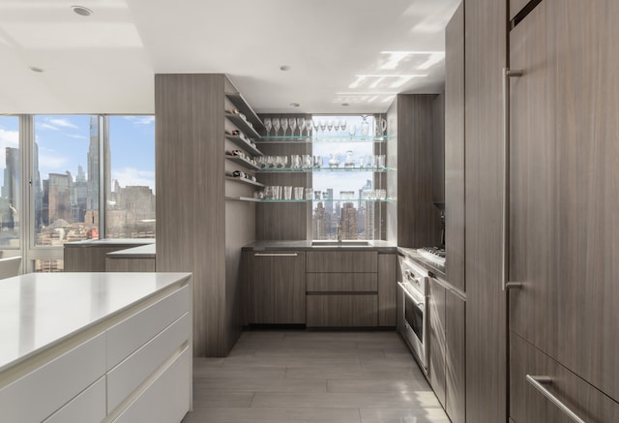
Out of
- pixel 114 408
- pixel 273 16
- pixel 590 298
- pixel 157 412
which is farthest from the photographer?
pixel 273 16

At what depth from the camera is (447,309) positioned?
2.20 metres

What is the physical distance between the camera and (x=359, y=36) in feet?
8.39

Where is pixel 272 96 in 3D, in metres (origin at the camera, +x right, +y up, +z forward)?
(-0.41, 1.26, 3.93)

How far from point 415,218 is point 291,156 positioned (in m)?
1.72

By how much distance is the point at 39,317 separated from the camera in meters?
1.33

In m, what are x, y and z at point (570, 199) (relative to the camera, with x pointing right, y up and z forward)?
(0.73, 0.03, 1.00)

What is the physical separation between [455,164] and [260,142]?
3.06 m

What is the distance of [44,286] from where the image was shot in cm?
186

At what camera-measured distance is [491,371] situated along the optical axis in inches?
60.7

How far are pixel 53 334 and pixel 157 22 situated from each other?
6.72 ft

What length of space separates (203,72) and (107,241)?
103 inches

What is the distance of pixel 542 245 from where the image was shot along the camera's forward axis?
1148 millimetres

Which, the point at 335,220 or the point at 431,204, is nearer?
the point at 431,204

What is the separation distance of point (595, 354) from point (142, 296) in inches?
66.8

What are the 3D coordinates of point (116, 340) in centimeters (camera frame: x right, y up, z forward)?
(-79, -52, 146)

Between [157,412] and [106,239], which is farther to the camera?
[106,239]

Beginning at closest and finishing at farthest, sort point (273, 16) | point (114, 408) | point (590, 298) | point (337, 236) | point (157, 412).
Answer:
point (590, 298), point (114, 408), point (157, 412), point (273, 16), point (337, 236)

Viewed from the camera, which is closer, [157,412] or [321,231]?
[157,412]

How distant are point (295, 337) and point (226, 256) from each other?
1.19 meters

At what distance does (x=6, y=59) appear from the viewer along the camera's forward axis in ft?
9.87

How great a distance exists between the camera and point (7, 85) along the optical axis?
3701mm

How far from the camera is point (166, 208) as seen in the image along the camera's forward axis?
3.32m
